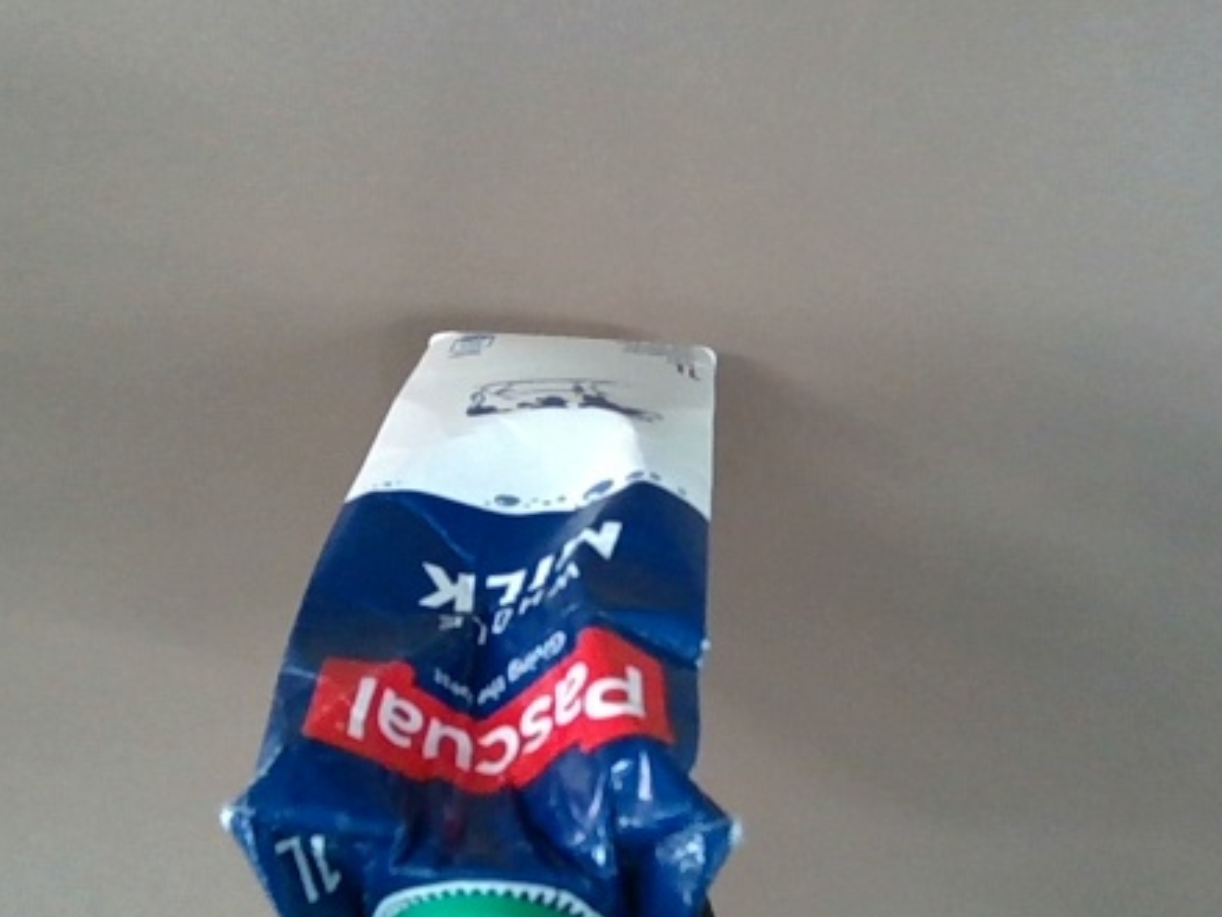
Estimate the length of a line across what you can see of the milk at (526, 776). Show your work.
Actual size ≈ 5.0 cm
Endpoints: (254, 776), (690, 776)
Apparent size = 690 − 254 = 436 px
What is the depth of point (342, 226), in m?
0.30
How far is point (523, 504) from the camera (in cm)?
18.0
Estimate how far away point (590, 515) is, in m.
0.17
